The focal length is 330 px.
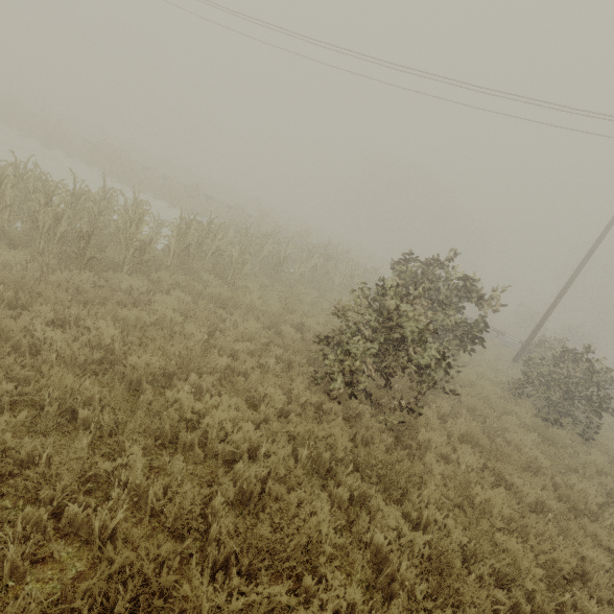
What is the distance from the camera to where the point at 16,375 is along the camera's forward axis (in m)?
4.02

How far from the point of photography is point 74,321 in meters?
5.72

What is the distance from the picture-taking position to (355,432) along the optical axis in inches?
245

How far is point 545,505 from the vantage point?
6.41m

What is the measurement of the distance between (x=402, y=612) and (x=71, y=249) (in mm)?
9143

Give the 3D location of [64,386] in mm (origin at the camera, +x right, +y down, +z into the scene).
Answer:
(-2908, 952, 4076)

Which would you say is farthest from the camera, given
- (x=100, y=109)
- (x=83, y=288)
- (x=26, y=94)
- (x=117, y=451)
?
(x=100, y=109)

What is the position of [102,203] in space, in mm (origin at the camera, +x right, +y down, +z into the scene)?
(-5448, -2790, 8966)

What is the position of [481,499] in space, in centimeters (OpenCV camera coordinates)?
(274, 301, 525)

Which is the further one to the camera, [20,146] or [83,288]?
[20,146]

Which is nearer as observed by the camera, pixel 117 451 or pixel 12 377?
pixel 117 451

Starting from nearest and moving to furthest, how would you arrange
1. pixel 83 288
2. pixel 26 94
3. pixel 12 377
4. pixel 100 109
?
pixel 12 377 → pixel 83 288 → pixel 26 94 → pixel 100 109

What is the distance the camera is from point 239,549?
3238 millimetres

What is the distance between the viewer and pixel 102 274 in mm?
7685

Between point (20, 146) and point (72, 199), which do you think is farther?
point (20, 146)

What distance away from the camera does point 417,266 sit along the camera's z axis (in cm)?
903

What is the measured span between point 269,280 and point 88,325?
7.67m

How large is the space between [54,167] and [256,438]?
962 inches
